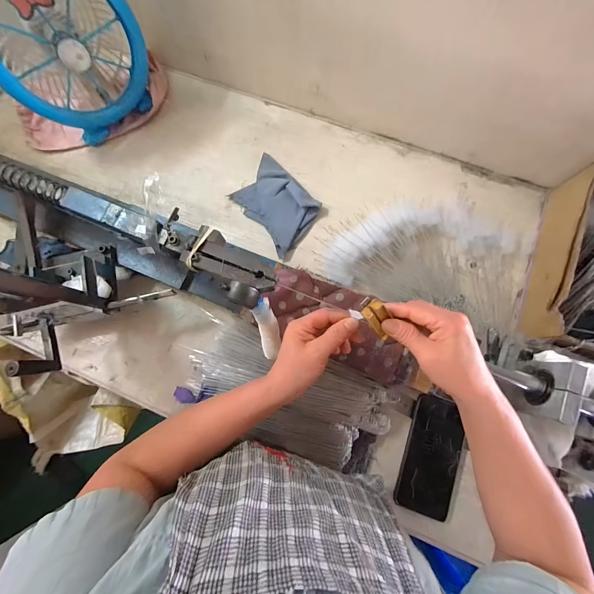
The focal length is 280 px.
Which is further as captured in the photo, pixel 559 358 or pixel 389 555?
pixel 559 358

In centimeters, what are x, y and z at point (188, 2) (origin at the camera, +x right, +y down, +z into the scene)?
(-17.8, -48.4, 47.3)

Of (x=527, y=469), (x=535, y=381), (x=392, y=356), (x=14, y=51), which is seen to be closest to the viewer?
(x=527, y=469)

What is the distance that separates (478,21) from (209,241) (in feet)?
1.362

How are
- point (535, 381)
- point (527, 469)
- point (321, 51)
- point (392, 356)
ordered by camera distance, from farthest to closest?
point (321, 51) → point (392, 356) → point (535, 381) → point (527, 469)

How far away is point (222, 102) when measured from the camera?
23.14 inches

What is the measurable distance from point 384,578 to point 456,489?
0.863 ft

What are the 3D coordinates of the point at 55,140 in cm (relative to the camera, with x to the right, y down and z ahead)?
(-47.5, -30.9, 56.5)

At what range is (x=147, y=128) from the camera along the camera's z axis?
567 mm

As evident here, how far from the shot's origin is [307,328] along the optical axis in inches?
12.58

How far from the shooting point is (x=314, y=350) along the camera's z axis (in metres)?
0.310

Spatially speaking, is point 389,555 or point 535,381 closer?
point 389,555

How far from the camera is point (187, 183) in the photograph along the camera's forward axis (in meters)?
0.542

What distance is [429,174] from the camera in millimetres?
519

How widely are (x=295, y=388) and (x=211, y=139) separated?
0.512 metres

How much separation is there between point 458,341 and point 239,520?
0.240 m

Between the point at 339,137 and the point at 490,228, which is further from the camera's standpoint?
the point at 339,137

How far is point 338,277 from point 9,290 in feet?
1.341

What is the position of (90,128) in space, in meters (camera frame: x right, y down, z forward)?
(-0.386, -0.315, 0.536)

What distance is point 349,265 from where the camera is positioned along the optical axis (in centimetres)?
46.3

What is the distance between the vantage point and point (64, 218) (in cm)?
51.8

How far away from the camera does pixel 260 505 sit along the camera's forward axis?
0.240 metres

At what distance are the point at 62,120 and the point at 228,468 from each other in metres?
0.631
